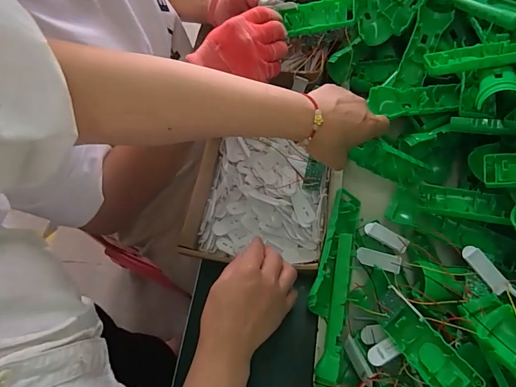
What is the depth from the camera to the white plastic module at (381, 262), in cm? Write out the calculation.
Opposite edges: (356, 254), (401, 266)
Actual size across the view ≈ 5.9 cm
Size in pixels = √((401 − 356)² + (266 − 254)²) = 47 px
Focal length ≈ 360 px
Depth = focal length × actual size ÷ size in pixels = 360 × 5.9 ÷ 47 = 45.2 cm
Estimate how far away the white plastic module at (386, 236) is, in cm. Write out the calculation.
Opposite edges: (365, 225), (407, 249)
Actual size across the view ≈ 6.3 cm
Size in pixels = √((407 − 365)² + (249 − 225)²) = 48 px
Depth = focal length × actual size ÷ size in pixels = 360 × 6.3 ÷ 48 = 47.2 cm
